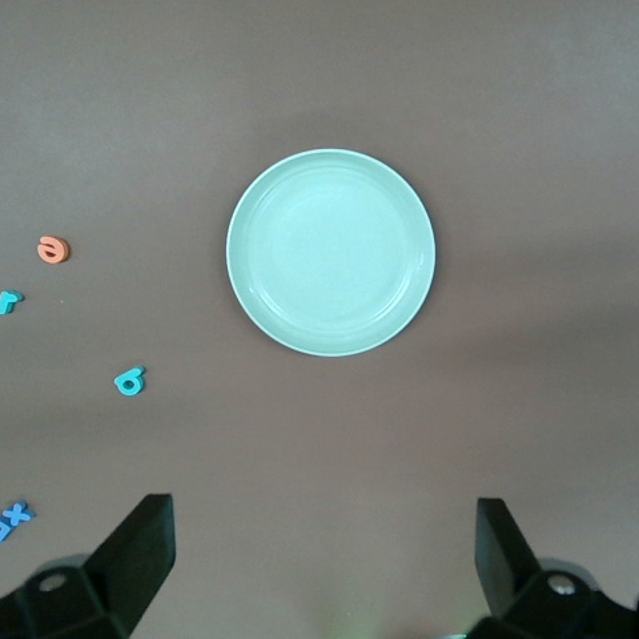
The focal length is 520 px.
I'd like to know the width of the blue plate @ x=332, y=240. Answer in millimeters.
~198 millimeters
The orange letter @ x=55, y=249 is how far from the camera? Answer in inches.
~20 inches
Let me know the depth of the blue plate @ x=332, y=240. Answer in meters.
~0.51 meters
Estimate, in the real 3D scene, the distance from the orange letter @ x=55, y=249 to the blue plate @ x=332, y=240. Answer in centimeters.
~27 centimeters
